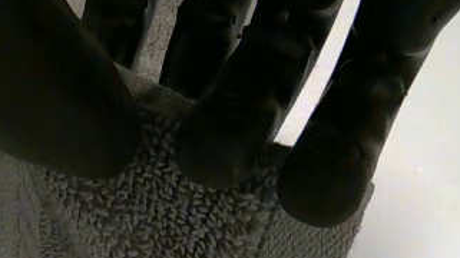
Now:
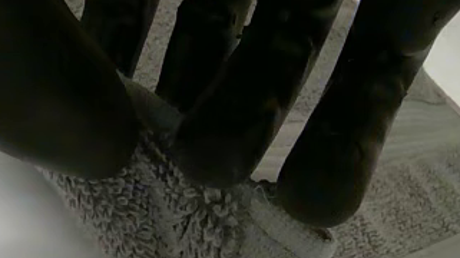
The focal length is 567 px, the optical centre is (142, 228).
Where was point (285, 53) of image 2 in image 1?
on the gripper
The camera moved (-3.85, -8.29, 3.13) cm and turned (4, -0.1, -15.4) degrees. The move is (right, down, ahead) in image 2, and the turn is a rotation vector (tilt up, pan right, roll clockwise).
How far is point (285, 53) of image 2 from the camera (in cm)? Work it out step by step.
Same point in image 1: it moves with the camera, so can't triangulate
Estimated depth ≈ 11.1 cm
